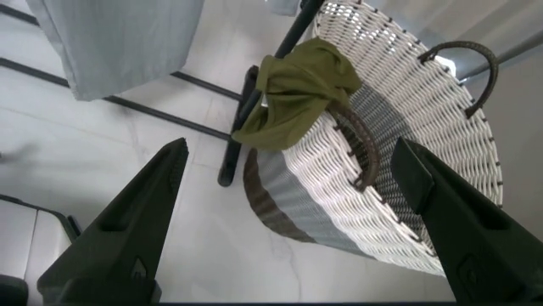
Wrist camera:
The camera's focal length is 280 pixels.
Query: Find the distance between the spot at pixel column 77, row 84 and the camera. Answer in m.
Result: Its depth is about 0.458 m.
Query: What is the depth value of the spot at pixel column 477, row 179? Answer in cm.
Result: Estimated at 50.7 cm.
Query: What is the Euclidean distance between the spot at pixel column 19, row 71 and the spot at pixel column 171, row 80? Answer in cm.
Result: They're about 35.1 cm apart.
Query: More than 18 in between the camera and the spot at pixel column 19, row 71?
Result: Yes.
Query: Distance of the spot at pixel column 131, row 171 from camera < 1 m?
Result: Yes.
